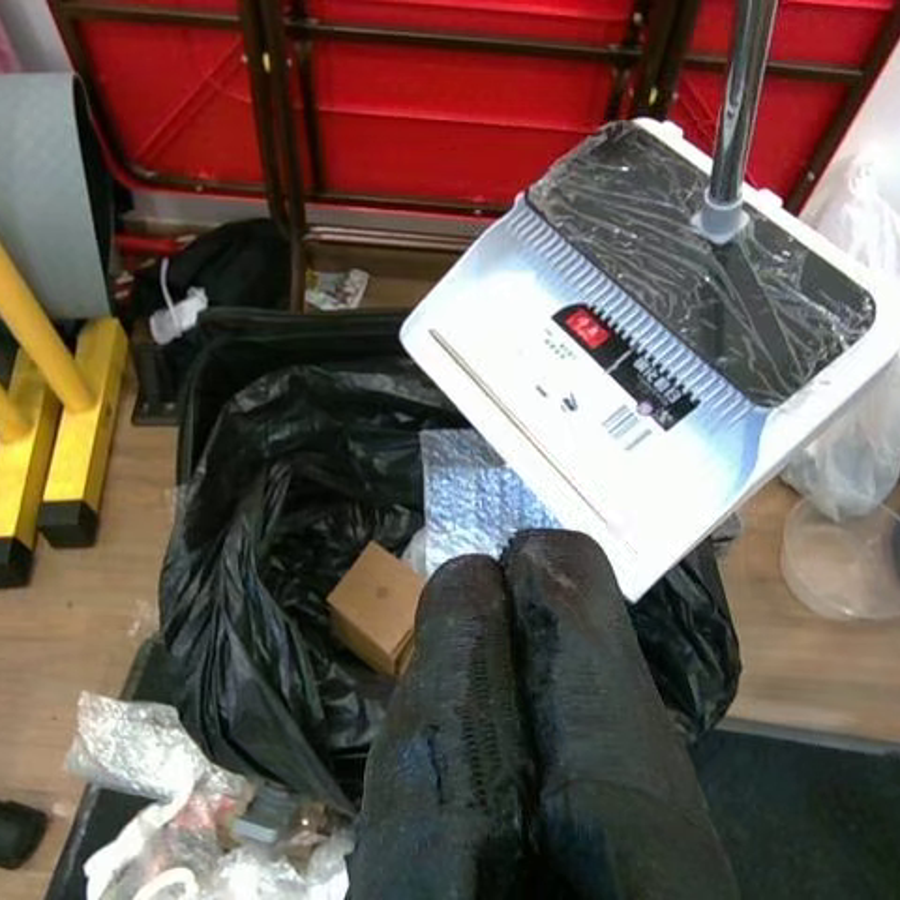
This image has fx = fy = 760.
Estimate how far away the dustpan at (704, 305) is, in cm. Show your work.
Physical span ~ 25.2 cm
Edge pixels: (565, 156), (821, 430)
Apparent span = sqrt((821 - 565)**2 + (430 - 156)**2) = 375 px
Distance from the camera = focal length * physical span / apparent span = 760 * 25.2 / 375 = 51.1 cm
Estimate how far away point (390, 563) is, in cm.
77.3
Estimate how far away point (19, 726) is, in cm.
83.1
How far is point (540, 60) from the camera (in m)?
0.81
